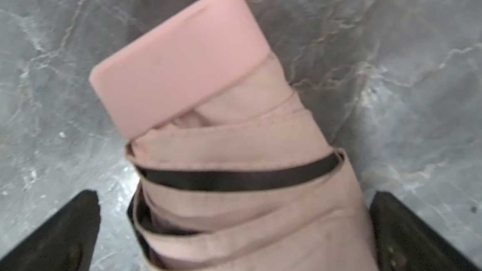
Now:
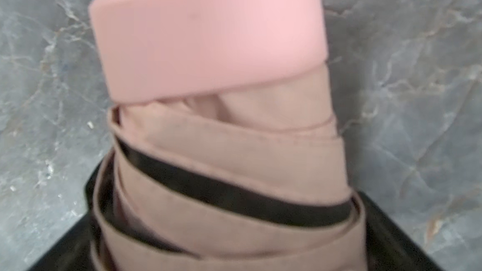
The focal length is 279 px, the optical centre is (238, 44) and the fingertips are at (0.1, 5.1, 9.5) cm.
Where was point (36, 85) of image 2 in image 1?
[16, 105]
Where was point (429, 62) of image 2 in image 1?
[324, 62]
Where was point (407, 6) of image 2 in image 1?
[298, 19]
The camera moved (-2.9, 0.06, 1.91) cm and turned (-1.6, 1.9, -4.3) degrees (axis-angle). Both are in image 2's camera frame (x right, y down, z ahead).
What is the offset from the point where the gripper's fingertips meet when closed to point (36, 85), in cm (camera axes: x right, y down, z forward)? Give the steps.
Same point in image 1: (16, 105)
Lens distortion: small
Without the rotation = (16, 105) rotated by (1.6, -1.9, 4.3) degrees = (-2, 81)
Parallax in x = -2 − 36 = -38 px
Pixels from centre = -2 − 238 = -240 px
Depth = (focal length × move right − pixels from centre × move ahead) / parallax = (279 × (-2.9) − (-240) × 1.91) / (-38) = (-809.1 − (-458.4)) / (-38) = -350.7 / (-38) = 9.2 cm
Right of the camera = (x − centre x) × depth / focal length = (36 − 238) × 9.2 / 279 = -6.7 cm
Down from the camera = (y − centre y) × depth / focal length = (85 − 44) × 9.2 / 279 = 1.4 cm
Offset = (right, down, depth) − fingertips = (-6.7, 1.4, 9.2) − (0.1, 5.1, 9.5) = (-6.8, -3.7, -0.3) cm
Would closing now pinch that exact spot? no
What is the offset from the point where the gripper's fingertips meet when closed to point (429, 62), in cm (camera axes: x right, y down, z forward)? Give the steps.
Same point in image 1: (324, 62)
Lens distortion: small
Without the rotation = (324, 62) rotated by (1.6, -1.9, 4.3) degrees = (313, 60)
Parallax in x = 313 − 429 = -116 px
Pixels from centre = 313 − 238 = 75 px
Depth = (focal length × move right − pixels from centre × move ahead) / parallax = (279 × (-2.9) − 75 × 1.91) / (-116) = (-809.1 − 143.25) / (-116) = -952.35 / (-116) = 8.2 cm
Right of the camera = (x − centre x) × depth / focal length = (429 − 238) × 8.2 / 279 = 5.6 cm
Down from the camera = (y − centre y) × depth / focal length = (62 − 44) × 8.2 / 279 = 0.5 cm
Offset = (right, down, depth) − fingertips = (5.6, 0.5, 8.2) − (0.1, 5.1, 9.5) = (5.5, -4.6, -1.3) cm
Would closing now pinch that exact spot? no
